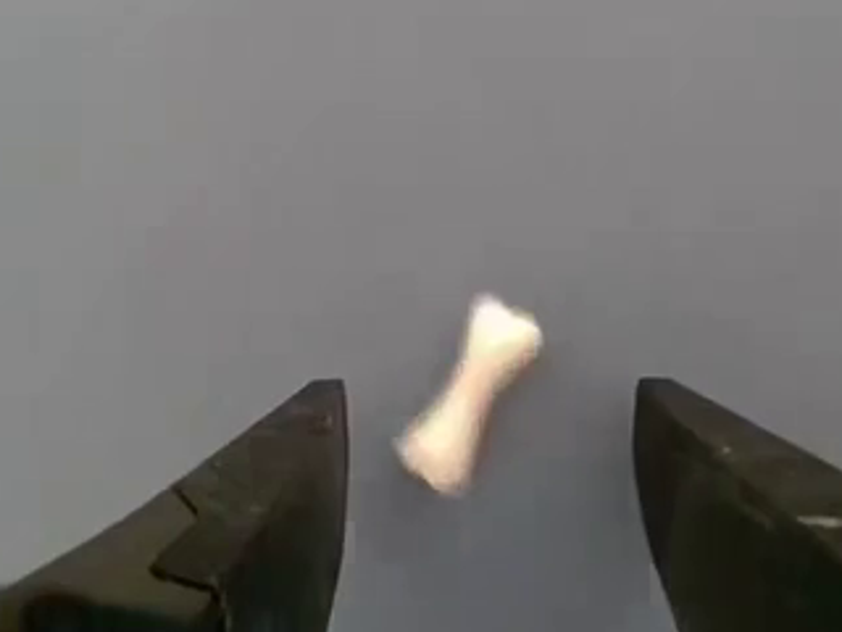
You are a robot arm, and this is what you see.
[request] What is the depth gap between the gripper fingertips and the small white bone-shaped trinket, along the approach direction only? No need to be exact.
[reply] It's 0.01 m.
